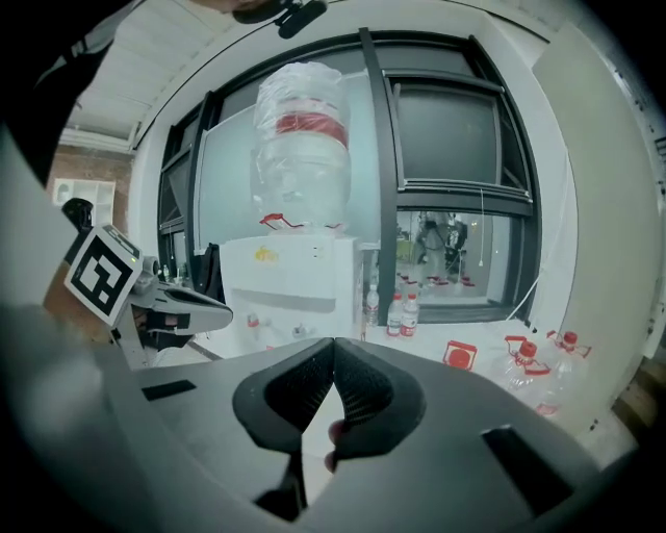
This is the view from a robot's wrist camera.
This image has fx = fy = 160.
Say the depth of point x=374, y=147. around 77.1 centimetres
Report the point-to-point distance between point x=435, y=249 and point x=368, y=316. around 56.8 centimetres
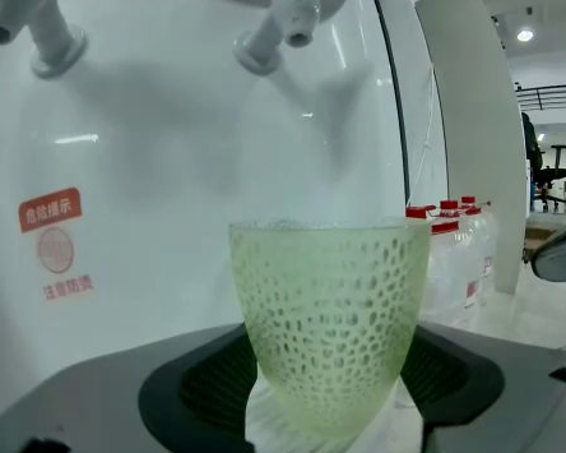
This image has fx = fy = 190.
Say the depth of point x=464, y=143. around 66.3 centimetres
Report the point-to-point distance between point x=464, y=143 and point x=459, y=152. around 5.5 centimetres
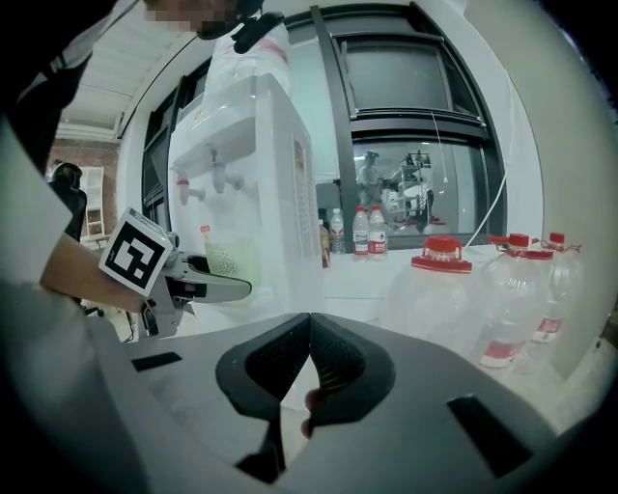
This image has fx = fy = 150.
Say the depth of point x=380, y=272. around 47.6 centimetres
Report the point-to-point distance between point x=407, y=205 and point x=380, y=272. around 55.7 centimetres
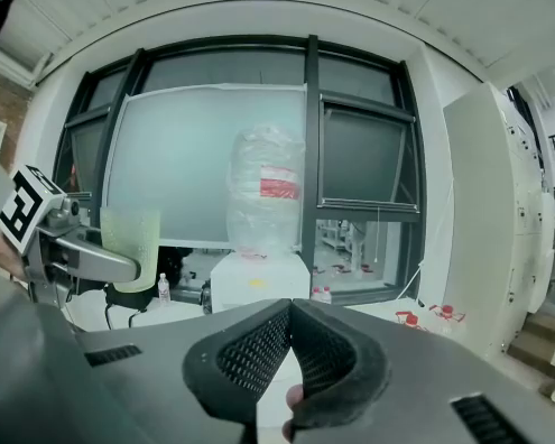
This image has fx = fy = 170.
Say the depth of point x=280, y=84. around 111.5 centimetres
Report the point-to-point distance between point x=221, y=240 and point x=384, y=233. around 128.5 centimetres
